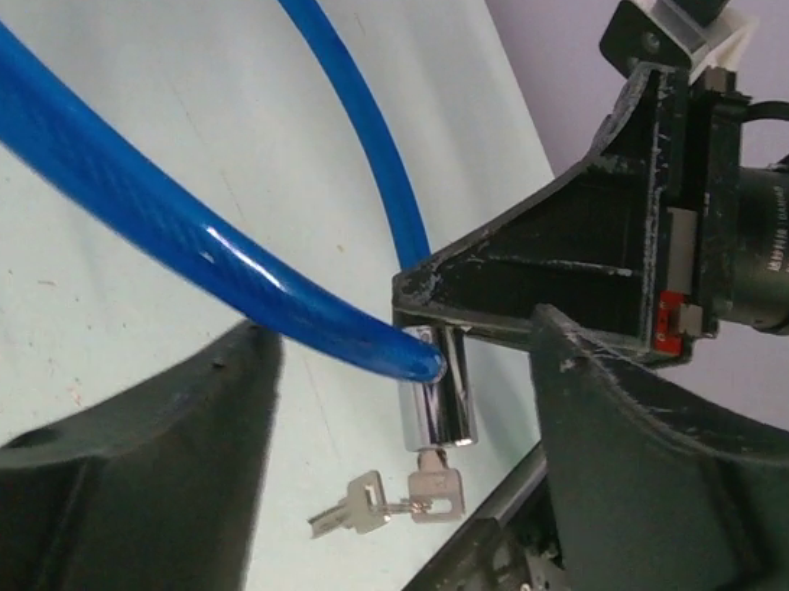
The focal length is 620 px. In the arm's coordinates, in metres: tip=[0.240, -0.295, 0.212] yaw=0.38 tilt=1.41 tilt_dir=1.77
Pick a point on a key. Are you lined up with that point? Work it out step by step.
Key: pixel (434, 483)
Where the gripper would land if lowered straight down: (74, 430)
Gap right in the picture ≈ 0.059 m
Gap up in the picture ≈ -0.029 m
Picture right, in the arm's axes = (cos(yaw), sin(yaw)) = (cos(0.38), sin(0.38)) = (0.929, 0.371)
Picture up, in the arm's axes = (-sin(yaw), cos(yaw)) = (-0.371, 0.929)
Move = gap right × picture right + gap up × picture up = 0.059 × (0.929, 0.371) + (-0.029) × (-0.371, 0.929) = (0.066, -0.005) m
Goal = tip + move = (0.240, -0.295) + (0.066, -0.005) = (0.306, -0.300) m
Length of the move = √(0.066² + (-0.005)²) = 0.066 m
Lined up (within 0.02 m)? 0.066 ≥ 0.02, so no
